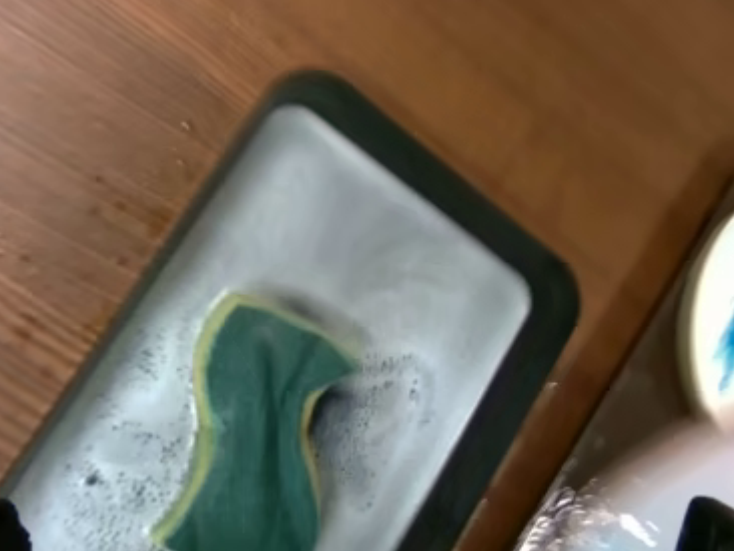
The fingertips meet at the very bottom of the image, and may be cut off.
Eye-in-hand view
Along the approach vector, what's the offset from the TCP to the green sponge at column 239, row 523? In centimeters, please. Roughly is fine. Write numbers in words.
Fourteen centimetres
The green sponge sideways from the fingers: how far? In centimeters, please. Roughly is fine. Write numbers in words.
Five centimetres to the left
